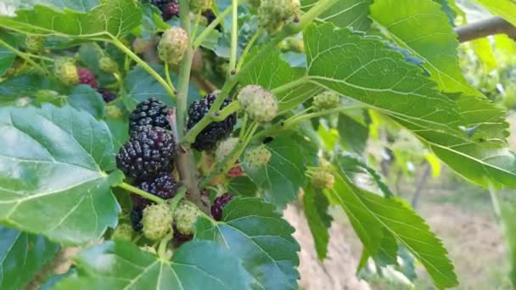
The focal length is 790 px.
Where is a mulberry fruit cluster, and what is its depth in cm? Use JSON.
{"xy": [148, 163], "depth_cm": 30.0}
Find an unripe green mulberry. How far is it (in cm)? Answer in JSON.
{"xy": [258, 103], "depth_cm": 28.1}
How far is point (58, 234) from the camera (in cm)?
25.9
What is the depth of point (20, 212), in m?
0.257
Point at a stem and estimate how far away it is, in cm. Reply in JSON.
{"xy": [143, 65], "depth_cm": 31.9}
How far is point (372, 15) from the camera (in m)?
0.342
